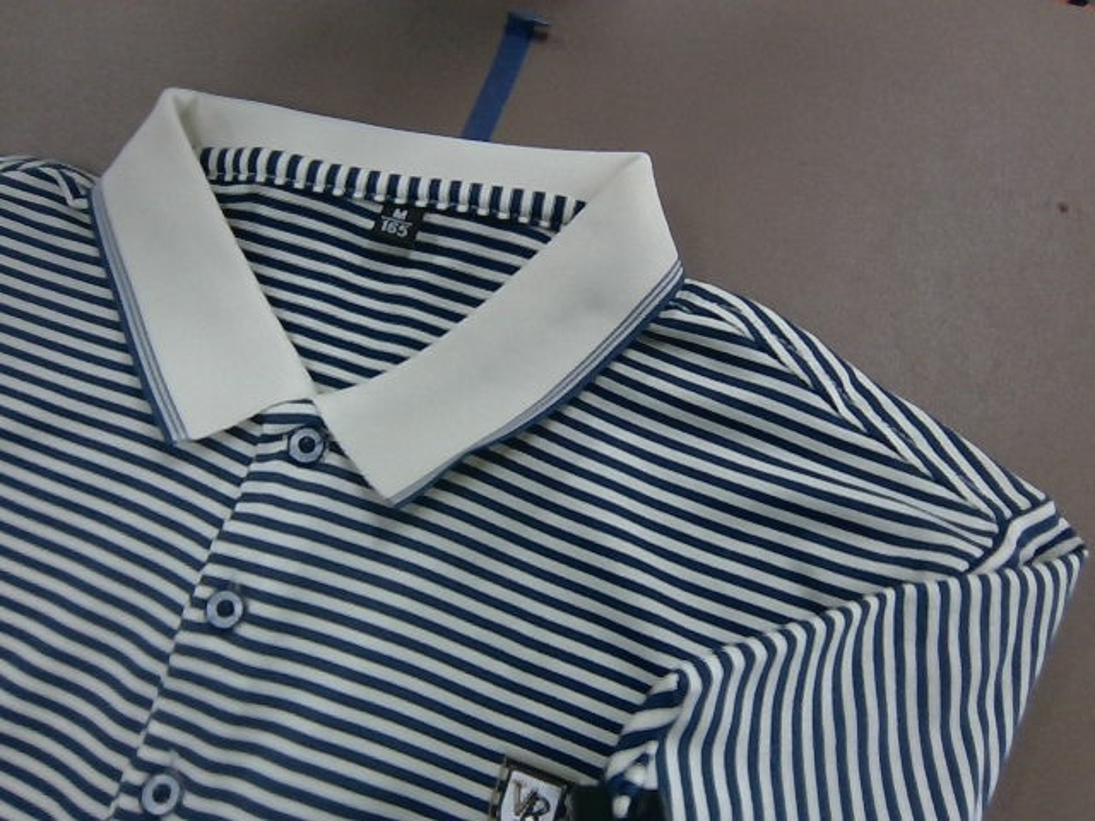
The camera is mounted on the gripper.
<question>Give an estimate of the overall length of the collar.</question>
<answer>Approx. 6.4 inches.</answer>
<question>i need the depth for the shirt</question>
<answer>Approx. 9.0 inches.</answer>
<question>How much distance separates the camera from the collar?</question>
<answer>Approx. 9.4 inches.</answer>
